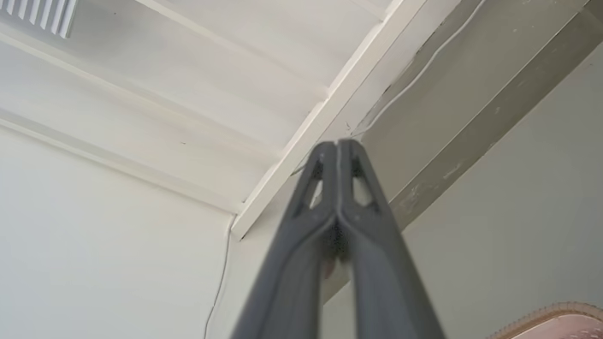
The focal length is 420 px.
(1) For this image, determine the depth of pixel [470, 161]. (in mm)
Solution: 733 mm
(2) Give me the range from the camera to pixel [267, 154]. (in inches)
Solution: 35.9 in
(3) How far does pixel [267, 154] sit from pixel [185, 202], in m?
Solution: 0.255 m
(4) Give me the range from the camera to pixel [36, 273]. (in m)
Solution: 0.924 m
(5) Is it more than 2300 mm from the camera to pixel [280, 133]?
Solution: no
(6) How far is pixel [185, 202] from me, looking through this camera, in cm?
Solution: 102.4 cm
